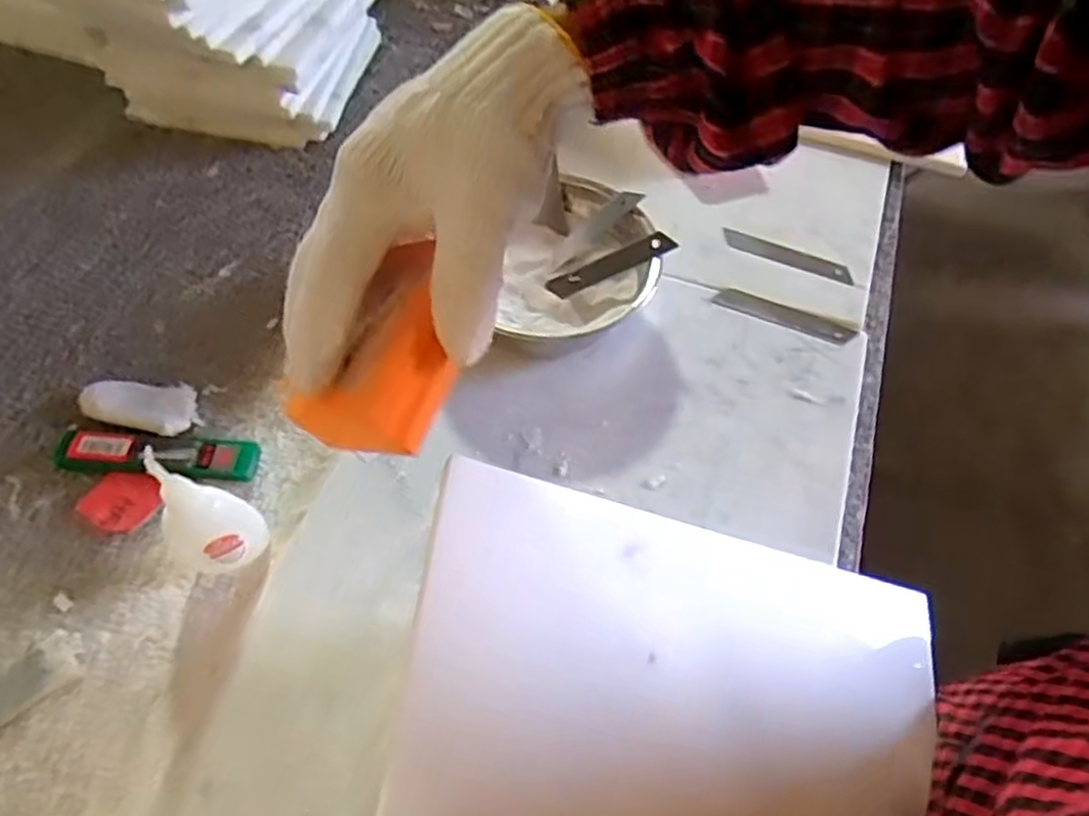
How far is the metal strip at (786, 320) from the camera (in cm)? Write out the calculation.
Edges: (713, 295), (857, 338)
Physical size ≈ 10.8 cm
Size in the image = √((857 − 713)² + (338 − 295)²) = 150 px
Focal length ≈ 750 px
Depth = focal length × physical size / size in the image = 750 × 10.8 / 150 = 54.0 cm
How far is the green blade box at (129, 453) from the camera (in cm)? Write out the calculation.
Edges: (56, 448), (259, 463)
Physical size ≈ 12.3 cm
Size in the image = √((259 − 56)² + (463 − 448)²) = 204 px
Depth = focal length × physical size / size in the image = 750 × 12.3 / 204 = 45.2 cm
